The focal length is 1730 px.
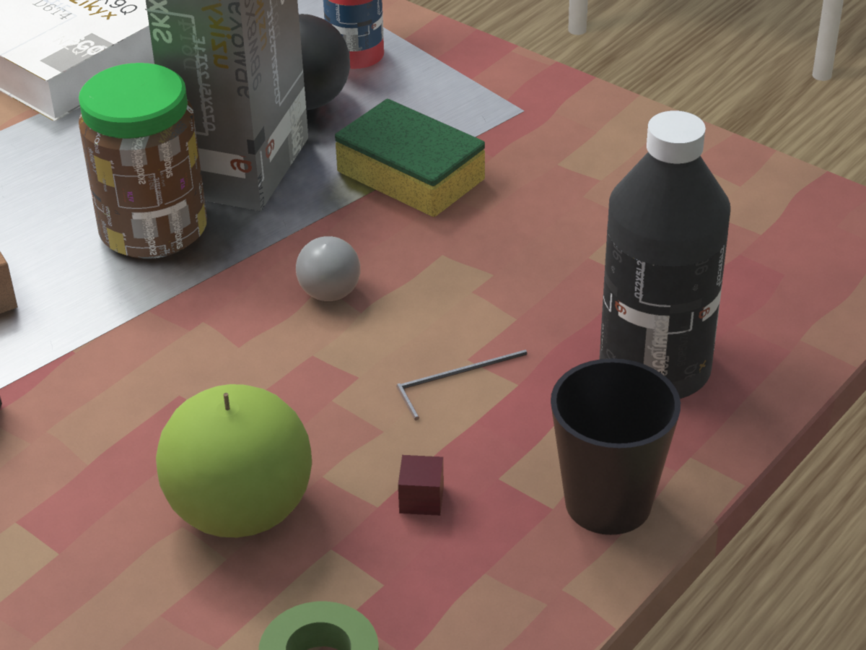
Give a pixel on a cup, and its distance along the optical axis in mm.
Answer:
[613, 415], 929 mm

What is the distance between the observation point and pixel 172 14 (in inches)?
41.58

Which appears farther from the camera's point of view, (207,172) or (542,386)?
(207,172)

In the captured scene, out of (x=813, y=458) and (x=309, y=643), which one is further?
(x=813, y=458)

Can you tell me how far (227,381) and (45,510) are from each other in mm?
136

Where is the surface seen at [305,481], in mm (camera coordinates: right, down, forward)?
(-67, 82, 904)

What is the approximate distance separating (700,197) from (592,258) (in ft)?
0.603

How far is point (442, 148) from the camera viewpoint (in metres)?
1.135

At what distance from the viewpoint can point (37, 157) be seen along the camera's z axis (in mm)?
1190

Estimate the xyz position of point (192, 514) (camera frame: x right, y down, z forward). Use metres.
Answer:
(-0.124, 0.097, 0.887)

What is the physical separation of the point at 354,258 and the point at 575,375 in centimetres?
20.2

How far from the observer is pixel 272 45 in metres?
1.101

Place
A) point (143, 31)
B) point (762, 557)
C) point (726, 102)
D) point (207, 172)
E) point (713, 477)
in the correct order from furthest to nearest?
point (726, 102), point (762, 557), point (143, 31), point (207, 172), point (713, 477)

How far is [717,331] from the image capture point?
104.2 cm

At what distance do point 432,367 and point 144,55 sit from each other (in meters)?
0.392

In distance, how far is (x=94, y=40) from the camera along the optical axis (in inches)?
48.75

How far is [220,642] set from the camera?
86.9 centimetres

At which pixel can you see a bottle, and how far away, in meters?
(666, 256), 0.926 meters

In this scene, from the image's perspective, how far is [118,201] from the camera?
1.068m
